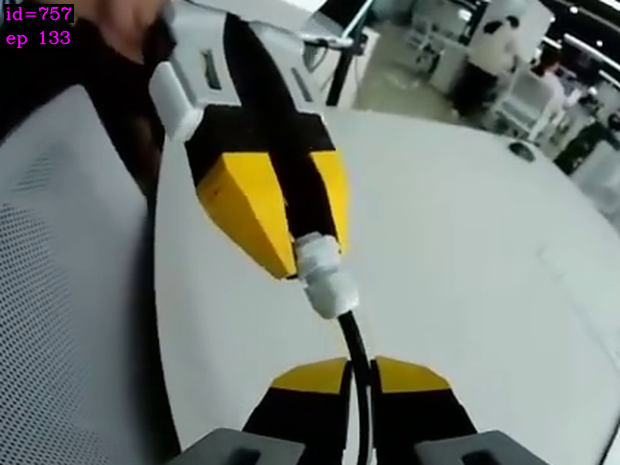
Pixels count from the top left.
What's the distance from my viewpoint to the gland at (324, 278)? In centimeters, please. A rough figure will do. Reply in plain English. From where the picture was taken, the gland at (324, 278) is about 11 cm away.
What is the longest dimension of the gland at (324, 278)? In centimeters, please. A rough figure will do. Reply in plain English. Tip to tip, the gland at (324, 278) measures about 3 cm.
